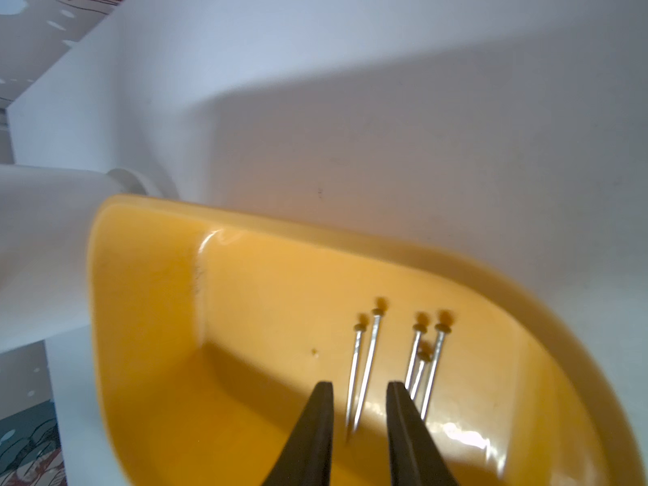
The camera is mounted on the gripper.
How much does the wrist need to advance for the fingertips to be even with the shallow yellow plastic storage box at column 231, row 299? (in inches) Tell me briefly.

3.6 inches more.

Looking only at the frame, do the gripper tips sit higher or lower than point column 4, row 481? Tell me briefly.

In the frame, the gripper tips appear higher than point column 4, row 481.

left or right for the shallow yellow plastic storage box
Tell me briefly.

The shallow yellow plastic storage box? left.

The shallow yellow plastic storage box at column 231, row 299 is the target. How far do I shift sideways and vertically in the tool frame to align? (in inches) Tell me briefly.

Go 3.6 inches to the left and 1.3 inches down.

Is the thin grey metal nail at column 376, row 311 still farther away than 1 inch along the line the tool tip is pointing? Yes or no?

Yes

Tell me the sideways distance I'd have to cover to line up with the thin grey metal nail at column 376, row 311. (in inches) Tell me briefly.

It comes to 0.4 inches to the right.

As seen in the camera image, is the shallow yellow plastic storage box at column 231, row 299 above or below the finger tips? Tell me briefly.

In the camera image, the shallow yellow plastic storage box at column 231, row 299 is above the finger tips.

